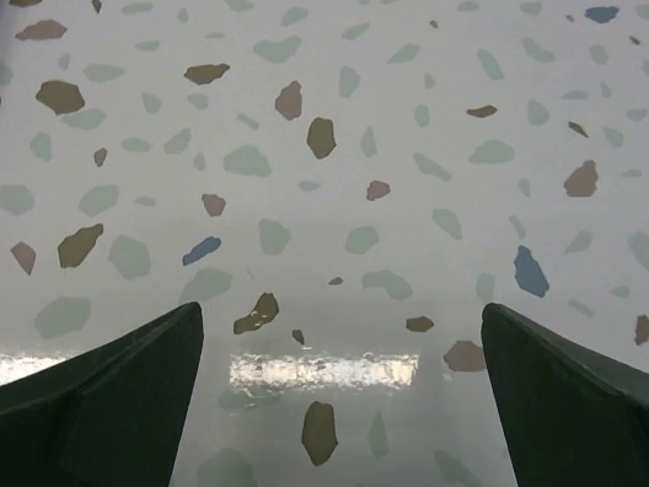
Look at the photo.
viewer distance to pixel column 343, row 445: 0.163 m
viewer distance to pixel column 590, row 37: 0.240 m
viewer distance to pixel column 123, row 25: 0.228 m
viewer distance to pixel column 234, row 337: 0.176 m
viewer distance to pixel column 213, row 363: 0.172 m
viewer distance to pixel column 386, row 41: 0.232 m
depth of pixel column 551, row 126: 0.218 m
